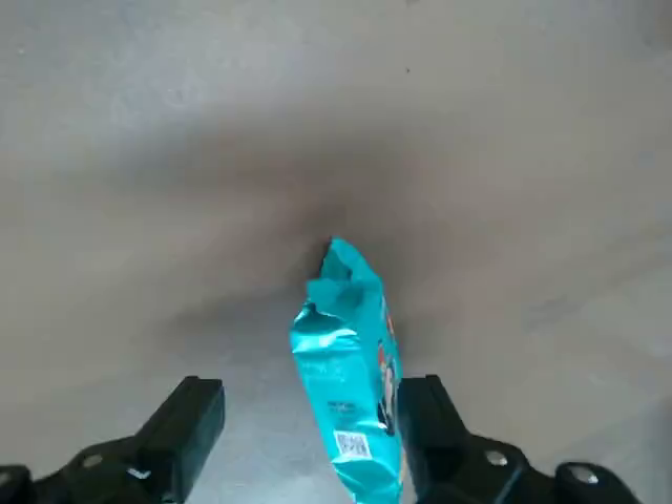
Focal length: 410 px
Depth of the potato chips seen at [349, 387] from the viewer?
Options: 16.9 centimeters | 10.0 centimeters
16.9 centimeters
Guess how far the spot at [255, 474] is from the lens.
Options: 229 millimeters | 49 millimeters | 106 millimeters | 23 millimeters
229 millimeters
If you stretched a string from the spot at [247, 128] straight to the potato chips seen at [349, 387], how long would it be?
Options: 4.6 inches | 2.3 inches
4.6 inches
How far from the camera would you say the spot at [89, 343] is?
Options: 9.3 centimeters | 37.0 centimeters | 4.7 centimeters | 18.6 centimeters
18.6 centimeters
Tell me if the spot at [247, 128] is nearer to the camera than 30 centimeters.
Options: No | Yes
Yes
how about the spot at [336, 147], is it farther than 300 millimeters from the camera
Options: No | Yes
No
